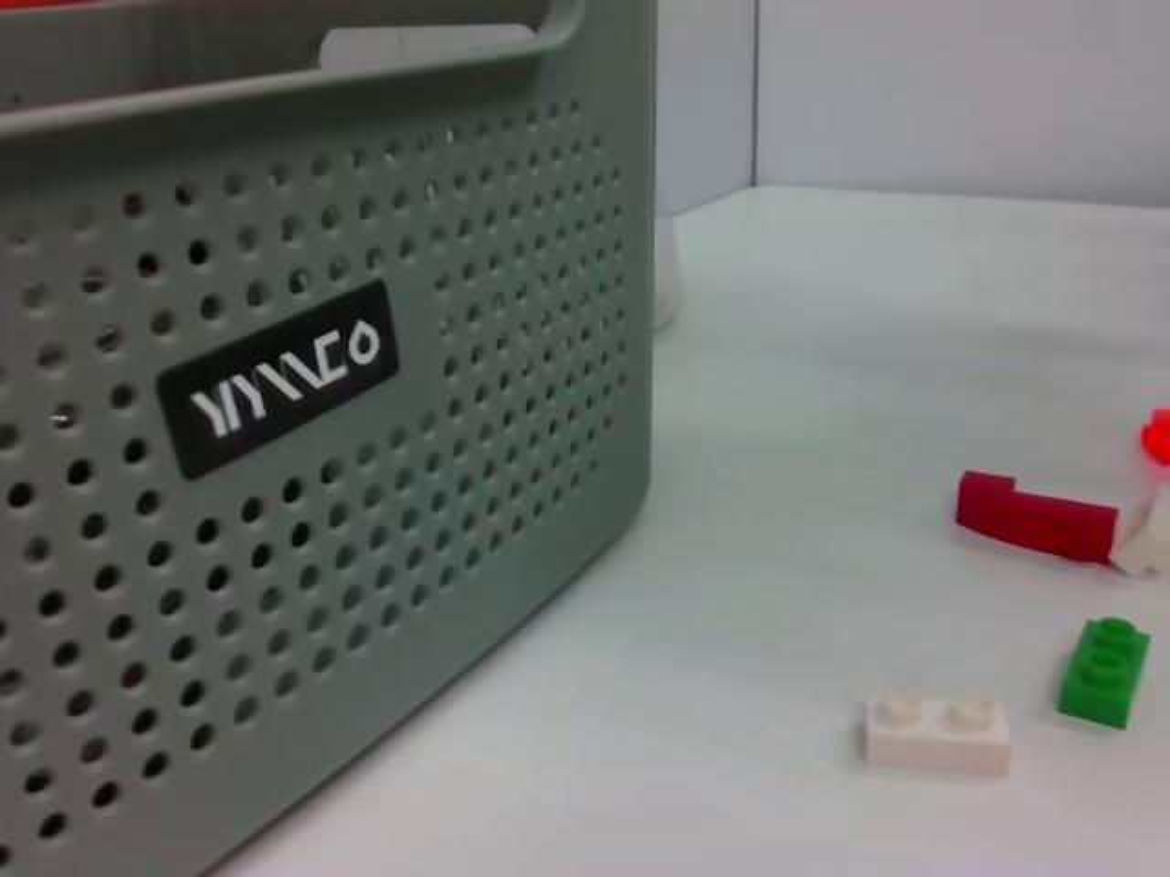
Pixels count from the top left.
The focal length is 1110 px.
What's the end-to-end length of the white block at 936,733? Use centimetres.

3.2 cm

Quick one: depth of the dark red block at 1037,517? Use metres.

0.349 m

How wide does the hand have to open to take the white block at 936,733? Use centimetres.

1.8 cm

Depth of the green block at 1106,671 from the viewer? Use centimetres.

27.2 cm

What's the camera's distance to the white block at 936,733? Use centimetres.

25.9 cm

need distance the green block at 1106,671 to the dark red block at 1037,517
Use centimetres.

8.5 cm

